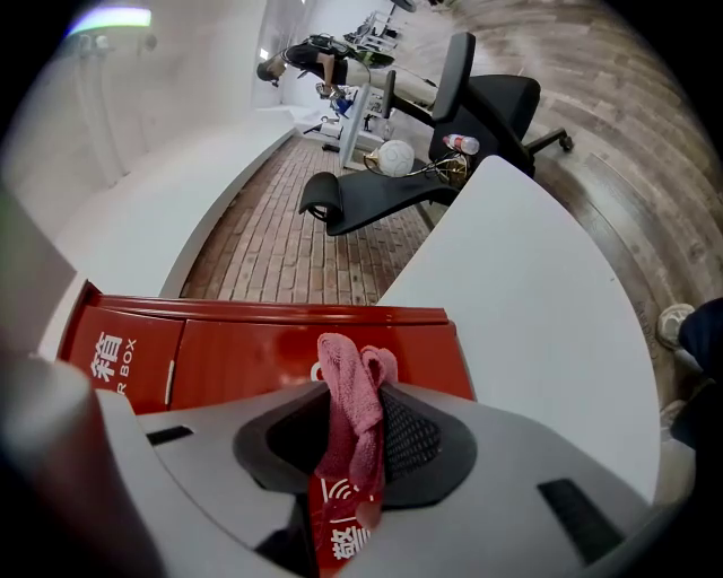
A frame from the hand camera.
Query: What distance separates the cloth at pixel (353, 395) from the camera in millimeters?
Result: I'd estimate 87 millimeters.
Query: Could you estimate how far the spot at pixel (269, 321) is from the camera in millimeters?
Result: It's 142 millimeters away.
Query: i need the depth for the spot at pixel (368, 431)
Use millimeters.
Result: I'd estimate 79 millimeters.
